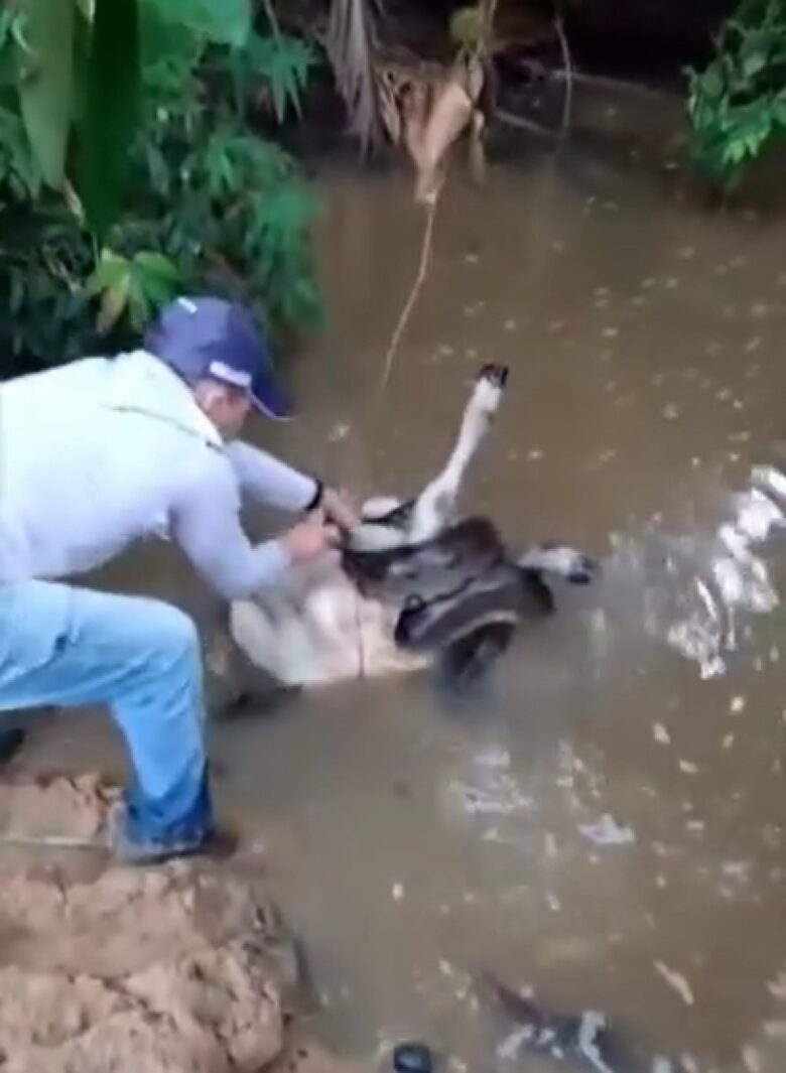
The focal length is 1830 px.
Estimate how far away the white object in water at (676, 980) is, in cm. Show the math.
Edge pixels: (655, 960), (694, 1004)
True size: about 7.7 cm
Apparent size = sqrt((694 - 655)^2 + (1004 - 960)^2) = 59 px
Distance from the camera = focal length * true size / apparent size = 1830 * 7.7 / 59 = 238.8 cm
